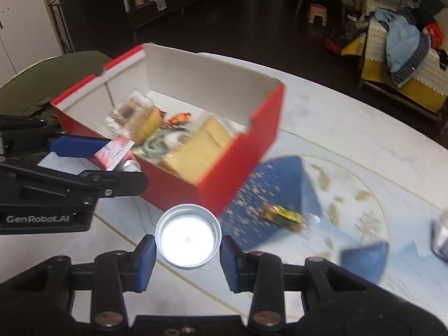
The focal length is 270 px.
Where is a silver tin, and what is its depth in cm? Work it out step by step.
Position in the image: (187, 232)
Endpoints: (167, 261), (208, 210)
Apparent span = √((208 − 167)² + (261 − 210)²) = 65 px
Actual span ≈ 3.7 cm
Distance = focal length × actual span / apparent span = 270 × 3.7 / 65 = 15.4 cm
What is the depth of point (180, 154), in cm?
33.6
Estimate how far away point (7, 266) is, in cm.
32.1
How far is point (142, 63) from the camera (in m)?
0.479
